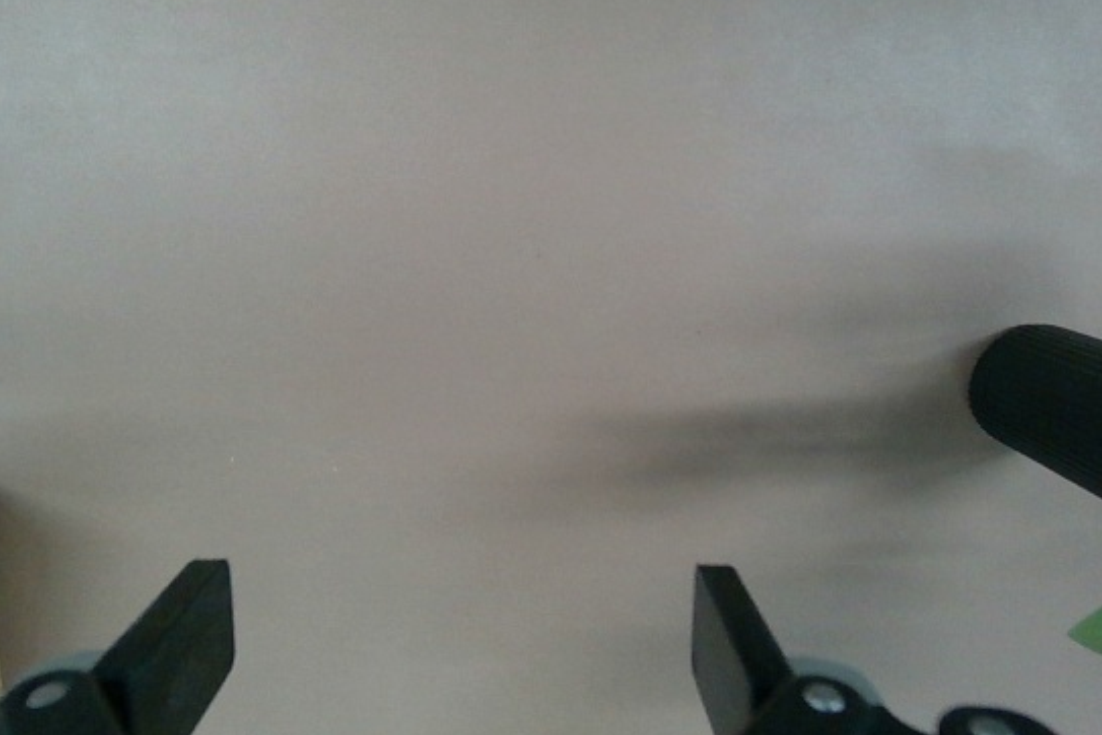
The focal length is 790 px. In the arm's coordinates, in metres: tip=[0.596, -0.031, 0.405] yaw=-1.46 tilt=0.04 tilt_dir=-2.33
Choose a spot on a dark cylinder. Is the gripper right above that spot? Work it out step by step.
Dark cylinder: pixel (1060, 394)
Where the gripper would land: (487, 306)
Error right in the picture ≈ 0.337 m
Error up in the picture ≈ -0.046 m
Picture right, in the arm's axes = (cos(yaw), sin(yaw)) = (cos(-1.46), sin(-1.46)) = (0.111, -0.994)
Picture up, in the arm's axes = (-sin(yaw), cos(yaw)) = (0.994, 0.111)
Move = error right × picture right + error up × picture up = 0.337 × (0.111, -0.994) + (-0.046) × (0.994, 0.111) = (-0.008, -0.340) m
Target = tip + move = (0.596, -0.031) + (-0.008, -0.340) = (0.588, -0.371) m
Length of the move = √((-0.008)² + (-0.340)²) = 0.340 m
Lined up (within 0.02 m)? 0.340 ≥ 0.02, so no
